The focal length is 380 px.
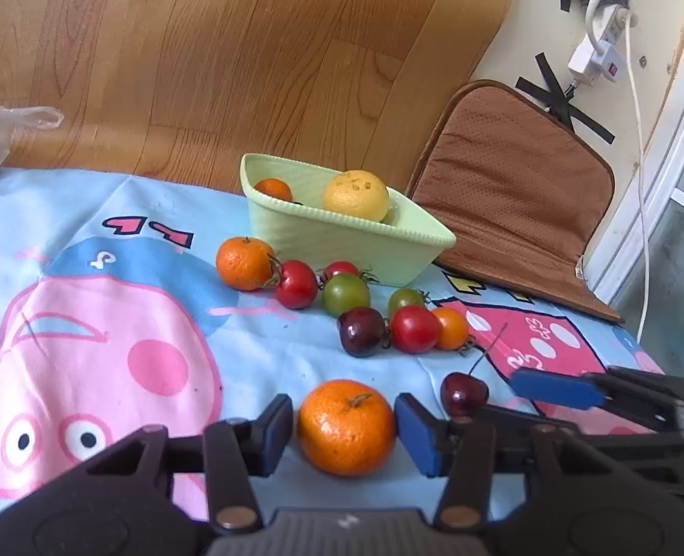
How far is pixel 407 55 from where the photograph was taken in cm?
38.2

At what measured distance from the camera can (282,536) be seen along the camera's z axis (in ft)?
0.161

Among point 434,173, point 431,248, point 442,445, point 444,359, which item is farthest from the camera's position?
point 434,173

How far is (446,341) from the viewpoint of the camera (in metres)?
0.238

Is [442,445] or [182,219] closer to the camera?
[442,445]

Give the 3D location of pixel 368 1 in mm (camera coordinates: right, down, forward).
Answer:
(27, -304, 332)

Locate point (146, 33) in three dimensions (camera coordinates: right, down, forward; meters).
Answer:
(-0.213, -0.275, 0.312)

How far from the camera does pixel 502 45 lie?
397mm

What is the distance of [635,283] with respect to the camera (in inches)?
21.53

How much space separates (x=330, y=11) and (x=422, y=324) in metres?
0.342

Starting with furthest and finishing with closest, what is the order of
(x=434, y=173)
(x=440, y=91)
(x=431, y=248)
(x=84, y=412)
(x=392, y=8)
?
(x=434, y=173) → (x=440, y=91) → (x=392, y=8) → (x=431, y=248) → (x=84, y=412)

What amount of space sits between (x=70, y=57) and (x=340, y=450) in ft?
1.597

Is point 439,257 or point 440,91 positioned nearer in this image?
point 439,257

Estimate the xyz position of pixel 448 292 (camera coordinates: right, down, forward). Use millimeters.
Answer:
(95, 12, 331)

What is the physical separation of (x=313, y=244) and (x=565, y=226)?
493 millimetres

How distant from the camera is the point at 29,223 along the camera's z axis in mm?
215

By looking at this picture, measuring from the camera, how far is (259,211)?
0.247 m

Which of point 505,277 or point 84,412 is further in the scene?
point 505,277

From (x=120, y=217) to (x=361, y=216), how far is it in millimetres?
215

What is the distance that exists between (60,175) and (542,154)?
60.0cm

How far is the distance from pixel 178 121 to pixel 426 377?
380mm

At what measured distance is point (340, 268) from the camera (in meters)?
0.260

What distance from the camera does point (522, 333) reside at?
31.4 centimetres
